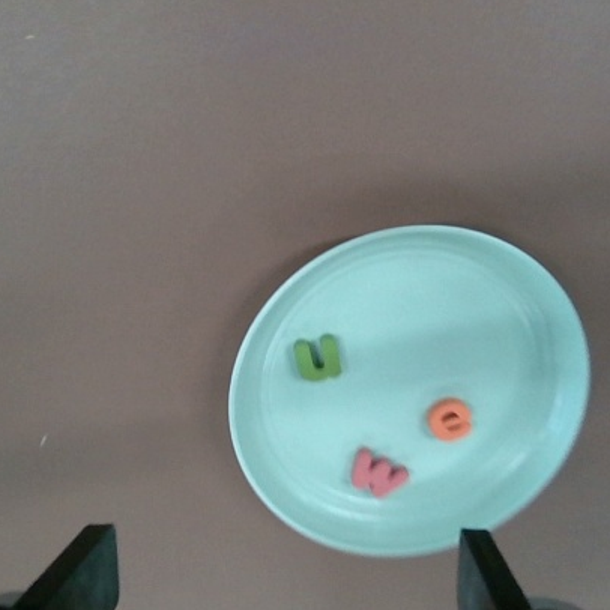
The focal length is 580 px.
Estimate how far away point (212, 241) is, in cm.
29.9
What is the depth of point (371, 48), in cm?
27.5
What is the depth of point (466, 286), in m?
0.314
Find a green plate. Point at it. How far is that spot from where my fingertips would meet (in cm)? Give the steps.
Where the fingertips would meet: at (292, 541), depth ≈ 16.4 cm
Green plate: at (507, 314), depth ≈ 32.2 cm
Ahead = object depth - fingertip depth = 32.2 - 16.4 = 15.8 cm
Right of the fingertips ≈ 10.8 cm
Down from the fingertips ≈ -6.8 cm
Distance = √(ahead² + right² + down²) = √(15.8² + 10.8² + (-6.8)²) = 20.3 cm
